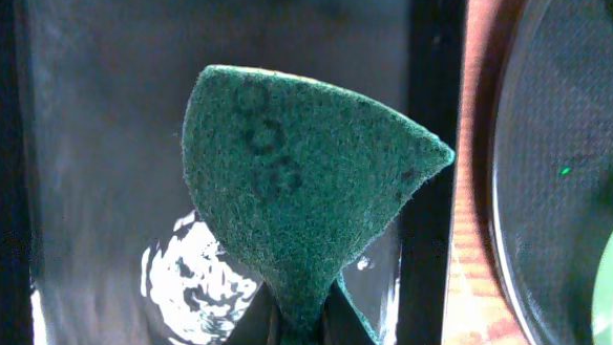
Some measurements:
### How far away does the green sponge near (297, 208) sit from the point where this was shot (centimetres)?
It's about 7.4 centimetres away.

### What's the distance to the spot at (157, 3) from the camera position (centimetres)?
Estimated at 14.9 centimetres.

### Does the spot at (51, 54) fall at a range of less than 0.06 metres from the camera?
no

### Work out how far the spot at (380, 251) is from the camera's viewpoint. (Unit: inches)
That's 6.8 inches.

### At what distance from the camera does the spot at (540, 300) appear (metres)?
About 0.185 metres.

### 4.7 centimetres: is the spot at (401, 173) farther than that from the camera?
yes

